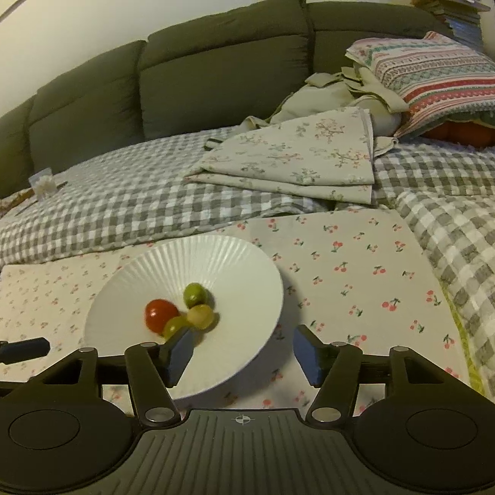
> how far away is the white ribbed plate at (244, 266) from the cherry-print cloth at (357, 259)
About 5.0 in, straight-line.
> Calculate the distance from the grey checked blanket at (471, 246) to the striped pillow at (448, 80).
approx 14.7 in
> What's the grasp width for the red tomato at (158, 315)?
Probably around 1.4 in.
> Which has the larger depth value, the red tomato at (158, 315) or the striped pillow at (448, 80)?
The striped pillow is more distant.
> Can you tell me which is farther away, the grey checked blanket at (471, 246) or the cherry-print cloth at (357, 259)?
The cherry-print cloth, by depth.
